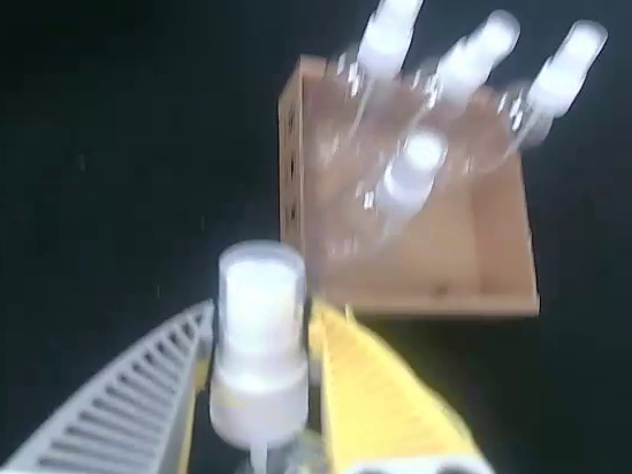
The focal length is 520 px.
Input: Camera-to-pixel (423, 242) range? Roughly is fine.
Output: The camera is separated from pixel (423, 242) by 0.39 m.
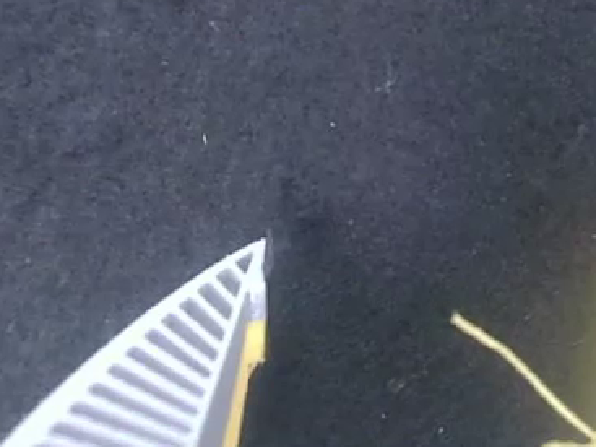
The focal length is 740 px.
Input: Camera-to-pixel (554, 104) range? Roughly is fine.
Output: The camera is separated from pixel (554, 104) by 0.17 m.
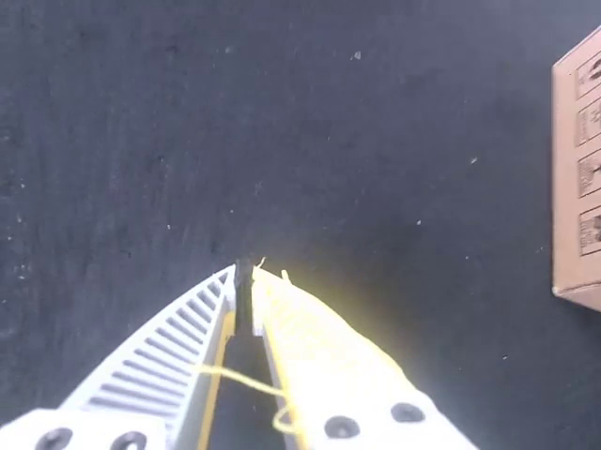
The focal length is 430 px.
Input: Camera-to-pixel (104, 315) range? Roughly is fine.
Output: The camera is separated from pixel (104, 315) by 0.16 m.
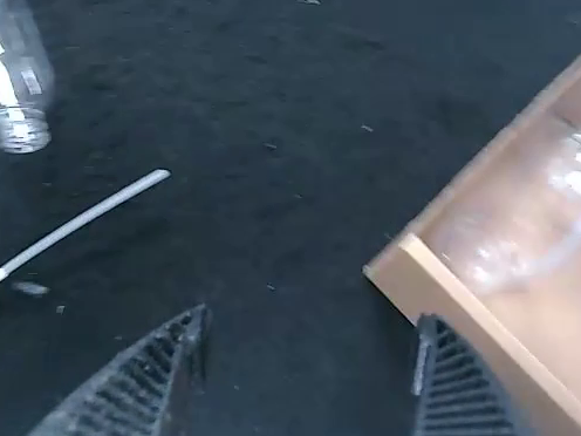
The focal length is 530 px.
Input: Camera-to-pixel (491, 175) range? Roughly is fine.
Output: The camera is separated from pixel (491, 175) by 0.26 m.
